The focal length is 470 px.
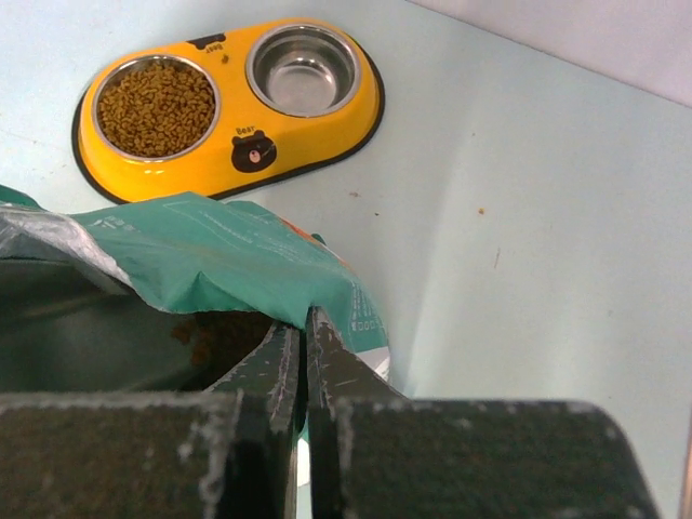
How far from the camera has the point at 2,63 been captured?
53.5 cm

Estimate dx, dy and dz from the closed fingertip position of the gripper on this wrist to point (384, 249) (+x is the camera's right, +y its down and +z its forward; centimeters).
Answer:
(5.6, -2.9, 38.6)

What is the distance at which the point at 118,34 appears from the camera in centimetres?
57.1

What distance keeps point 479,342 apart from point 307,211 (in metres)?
0.239

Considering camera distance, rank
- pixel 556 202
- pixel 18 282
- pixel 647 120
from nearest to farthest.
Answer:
pixel 18 282 → pixel 556 202 → pixel 647 120

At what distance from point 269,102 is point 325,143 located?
0.256 feet

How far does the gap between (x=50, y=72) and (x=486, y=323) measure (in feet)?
1.963

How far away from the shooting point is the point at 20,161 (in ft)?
1.641

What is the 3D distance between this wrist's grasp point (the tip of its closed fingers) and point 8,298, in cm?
10.8

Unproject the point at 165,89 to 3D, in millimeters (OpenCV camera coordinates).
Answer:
(-201, -190, 503)

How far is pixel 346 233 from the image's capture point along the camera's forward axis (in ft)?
1.752

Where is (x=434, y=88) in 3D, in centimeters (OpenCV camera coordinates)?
(11.3, -22.1, 61.2)

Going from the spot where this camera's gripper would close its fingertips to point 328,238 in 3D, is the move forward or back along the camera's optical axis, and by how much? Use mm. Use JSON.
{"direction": "forward", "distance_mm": 380}

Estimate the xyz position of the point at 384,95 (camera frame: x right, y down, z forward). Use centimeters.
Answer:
(4.7, -20.8, 59.6)

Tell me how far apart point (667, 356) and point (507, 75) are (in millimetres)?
391

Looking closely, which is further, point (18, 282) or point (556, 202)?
point (556, 202)

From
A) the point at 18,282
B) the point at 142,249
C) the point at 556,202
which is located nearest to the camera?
the point at 142,249

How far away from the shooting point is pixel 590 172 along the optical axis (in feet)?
1.988

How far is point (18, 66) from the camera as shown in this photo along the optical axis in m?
0.537

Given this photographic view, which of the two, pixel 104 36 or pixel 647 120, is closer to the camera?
pixel 104 36

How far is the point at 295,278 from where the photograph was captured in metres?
0.138

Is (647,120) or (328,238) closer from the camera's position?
(328,238)

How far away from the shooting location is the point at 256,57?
0.539m

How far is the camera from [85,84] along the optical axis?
54.1 centimetres

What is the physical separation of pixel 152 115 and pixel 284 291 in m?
0.454

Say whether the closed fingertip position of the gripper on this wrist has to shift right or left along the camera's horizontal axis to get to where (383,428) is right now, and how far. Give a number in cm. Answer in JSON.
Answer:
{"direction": "right", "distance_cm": 1.6}

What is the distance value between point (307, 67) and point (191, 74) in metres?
0.147
